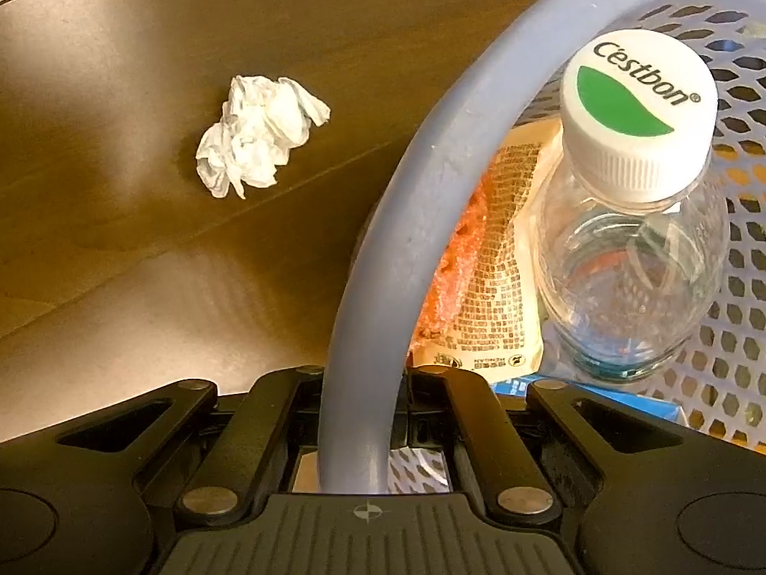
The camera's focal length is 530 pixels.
> Of the right or left border of the picture, which does the white tissue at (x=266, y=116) sit away from?
right
> Compared with the spot now at the image centre, does the white tissue slip out of the picture later or earlier when the camera turns left?
later
